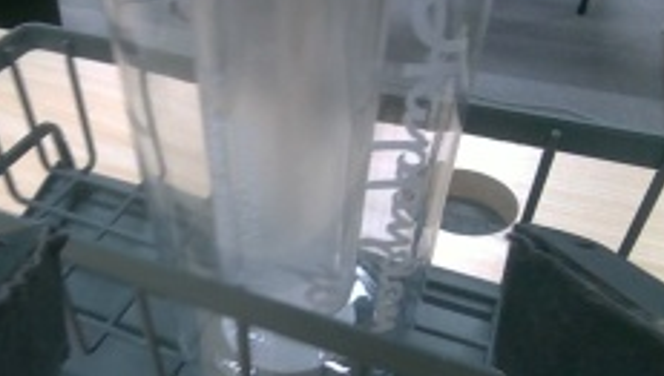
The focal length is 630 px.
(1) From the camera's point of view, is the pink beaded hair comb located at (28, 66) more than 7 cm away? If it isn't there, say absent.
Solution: absent
(2) How far is the bottle located at (306, 90) away from pixel (122, 268), in centimeters? If it isn't there, say absent.
Solution: Roughly 6.3 cm
(3) Is pixel (127, 345) less than 50 cm away from where the picture was taken?
Solution: Yes
